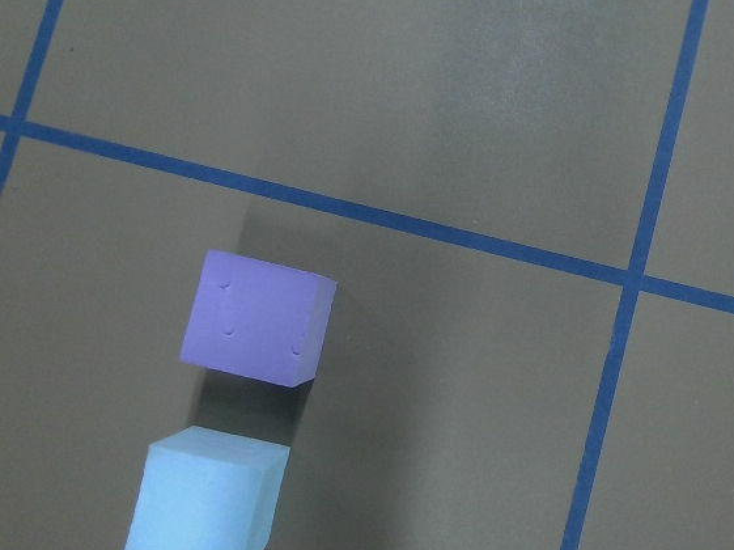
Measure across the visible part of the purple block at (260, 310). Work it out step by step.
True size ~ 6.0 cm
Endpoints: (244, 376), (272, 263)
Size in pixels = sqrt((272 - 244)**2 + (376 - 263)**2) = 116 px
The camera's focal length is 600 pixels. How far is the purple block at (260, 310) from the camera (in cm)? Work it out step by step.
Depth = focal length * true size / size in pixels = 600 * 6.0 / 116 = 31.0 cm
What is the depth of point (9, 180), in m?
0.38
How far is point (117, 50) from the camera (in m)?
0.39
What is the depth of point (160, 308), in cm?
37.6
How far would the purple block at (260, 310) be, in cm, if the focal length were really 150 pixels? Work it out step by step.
Depth = focal length * true size / size in pixels = 150 * 6.0 / 116 = 7.8 cm
